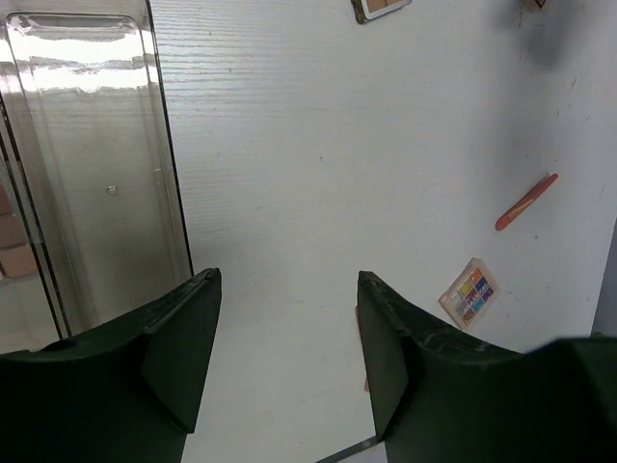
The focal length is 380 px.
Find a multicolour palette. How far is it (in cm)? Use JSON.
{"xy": [474, 289], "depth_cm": 46.6}
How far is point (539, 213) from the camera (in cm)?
48.9
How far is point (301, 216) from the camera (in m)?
0.337
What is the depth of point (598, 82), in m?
0.471
